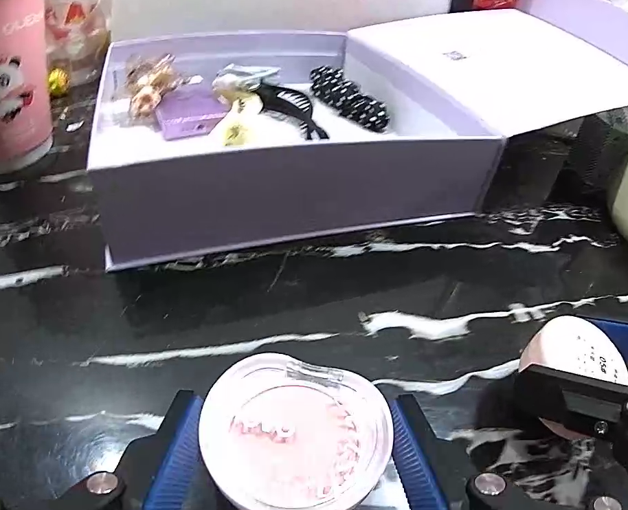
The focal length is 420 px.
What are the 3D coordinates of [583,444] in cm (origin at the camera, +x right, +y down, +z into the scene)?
(12.4, 8.2, 14.8)

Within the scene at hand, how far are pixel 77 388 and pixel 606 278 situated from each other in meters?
0.314

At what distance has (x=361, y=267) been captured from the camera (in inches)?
8.36

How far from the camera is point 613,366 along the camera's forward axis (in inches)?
5.27

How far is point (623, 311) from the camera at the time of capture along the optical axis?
21.9 centimetres

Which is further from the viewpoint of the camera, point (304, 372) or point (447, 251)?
point (447, 251)

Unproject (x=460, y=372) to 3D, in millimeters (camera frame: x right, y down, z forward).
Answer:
(64, 50, 172)

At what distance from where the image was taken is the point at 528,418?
157 mm

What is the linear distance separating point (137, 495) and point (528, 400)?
129 millimetres

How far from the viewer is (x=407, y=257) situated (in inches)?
8.78

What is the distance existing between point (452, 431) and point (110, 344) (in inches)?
5.69

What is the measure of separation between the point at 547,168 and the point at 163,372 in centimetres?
36.5

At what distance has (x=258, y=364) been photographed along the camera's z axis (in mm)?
123

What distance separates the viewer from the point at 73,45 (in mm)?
341

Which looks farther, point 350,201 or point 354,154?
point 350,201

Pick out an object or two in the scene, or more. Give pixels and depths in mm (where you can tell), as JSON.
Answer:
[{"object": "open lilac box", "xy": [294, 199], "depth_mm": 203}, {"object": "clear-lidded pink compact", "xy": [294, 440]}, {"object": "desk", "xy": [19, 323], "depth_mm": 158}]

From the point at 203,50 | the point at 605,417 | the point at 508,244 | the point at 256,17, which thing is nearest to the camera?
the point at 605,417

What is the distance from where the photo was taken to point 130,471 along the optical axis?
0.075 metres
